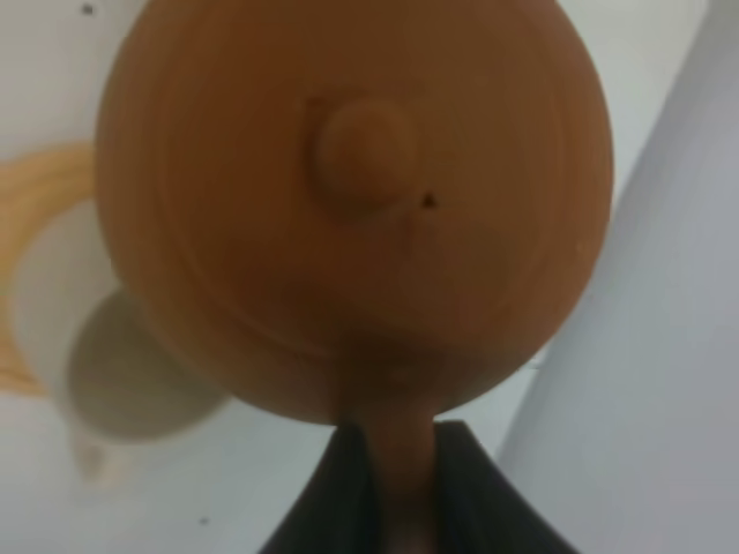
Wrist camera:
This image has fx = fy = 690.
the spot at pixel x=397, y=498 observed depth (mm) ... 100
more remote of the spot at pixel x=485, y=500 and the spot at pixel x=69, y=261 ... spot at pixel x=69, y=261
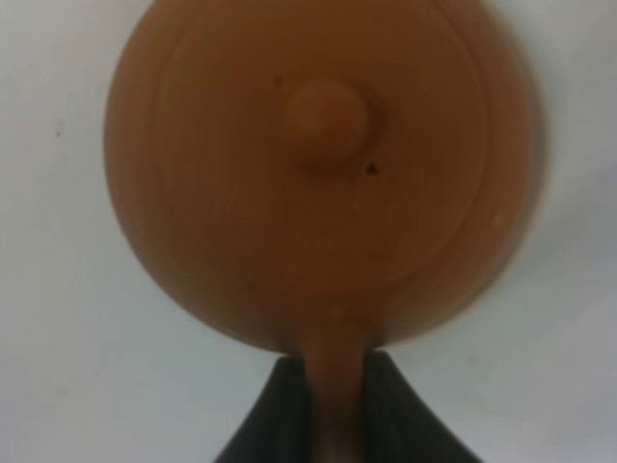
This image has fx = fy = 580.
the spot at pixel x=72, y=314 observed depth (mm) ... 187
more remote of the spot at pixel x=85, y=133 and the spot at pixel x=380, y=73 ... spot at pixel x=85, y=133
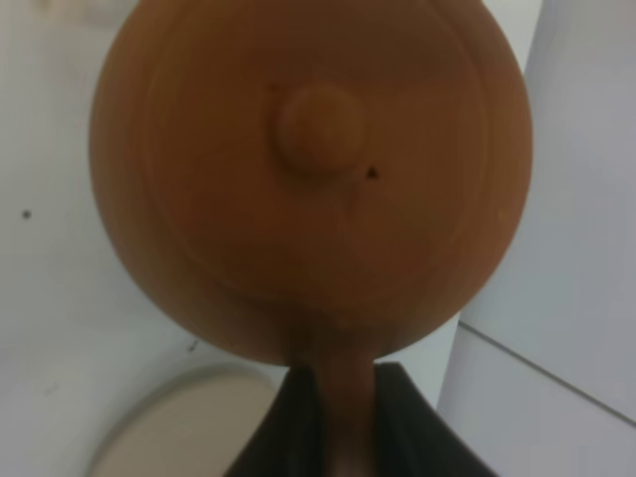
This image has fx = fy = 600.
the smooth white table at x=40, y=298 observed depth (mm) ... 213
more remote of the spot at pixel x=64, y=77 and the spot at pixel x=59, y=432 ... spot at pixel x=59, y=432
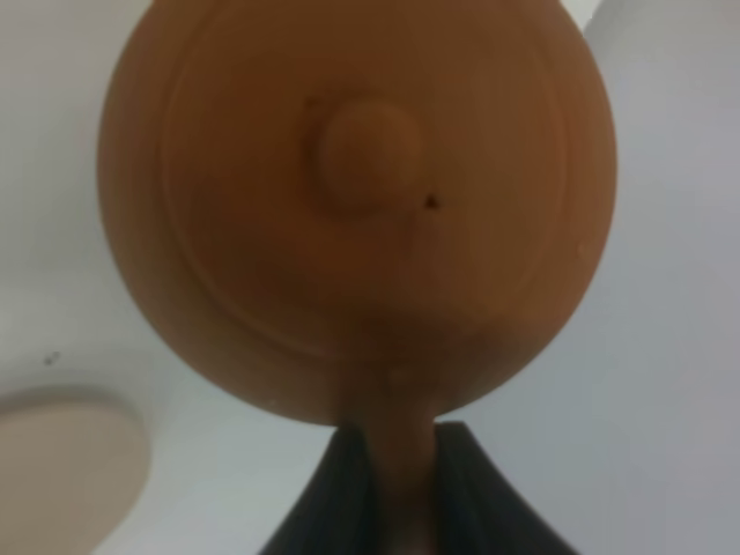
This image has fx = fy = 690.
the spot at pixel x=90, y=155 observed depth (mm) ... 199
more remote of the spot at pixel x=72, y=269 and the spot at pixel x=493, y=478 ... spot at pixel x=72, y=269
